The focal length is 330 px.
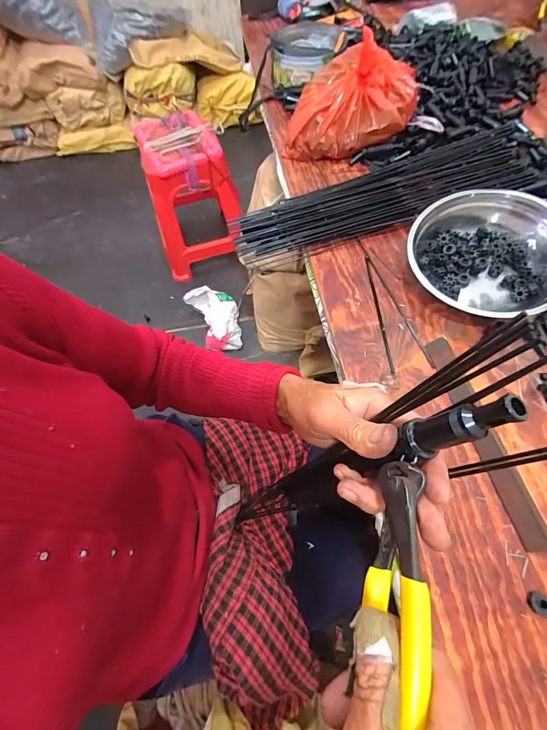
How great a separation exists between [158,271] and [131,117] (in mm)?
1108

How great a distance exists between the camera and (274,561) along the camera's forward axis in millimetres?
495

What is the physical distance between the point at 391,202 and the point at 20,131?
244.5 cm

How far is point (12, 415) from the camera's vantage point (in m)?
0.187

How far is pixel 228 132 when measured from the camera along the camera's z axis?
213.7 cm

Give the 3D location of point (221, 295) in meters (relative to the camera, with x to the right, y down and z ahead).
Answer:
(-0.215, -0.288, 1.362)

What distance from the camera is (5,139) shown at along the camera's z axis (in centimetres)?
197.2

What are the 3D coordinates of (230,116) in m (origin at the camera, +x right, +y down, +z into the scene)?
(-0.270, -1.573, 2.073)

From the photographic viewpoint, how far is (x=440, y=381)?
19.0 cm

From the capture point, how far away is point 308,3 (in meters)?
1.027

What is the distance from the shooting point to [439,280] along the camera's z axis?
51.9 centimetres

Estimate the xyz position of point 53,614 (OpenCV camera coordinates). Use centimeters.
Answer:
(-12.5, 14.2, 18.6)

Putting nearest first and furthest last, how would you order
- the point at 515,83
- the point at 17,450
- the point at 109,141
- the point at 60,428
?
1. the point at 17,450
2. the point at 60,428
3. the point at 515,83
4. the point at 109,141

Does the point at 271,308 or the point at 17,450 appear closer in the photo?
the point at 17,450

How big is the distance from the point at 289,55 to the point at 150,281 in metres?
1.093

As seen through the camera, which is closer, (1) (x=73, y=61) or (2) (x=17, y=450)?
(2) (x=17, y=450)

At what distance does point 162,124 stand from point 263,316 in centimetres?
84.8

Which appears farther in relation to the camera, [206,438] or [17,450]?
[206,438]

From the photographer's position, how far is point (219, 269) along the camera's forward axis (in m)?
1.574

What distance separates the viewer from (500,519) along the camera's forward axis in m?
0.373

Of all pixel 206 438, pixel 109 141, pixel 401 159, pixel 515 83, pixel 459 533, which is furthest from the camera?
pixel 109 141

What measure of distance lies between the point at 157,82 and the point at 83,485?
7.790 feet

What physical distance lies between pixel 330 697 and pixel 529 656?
0.293 meters
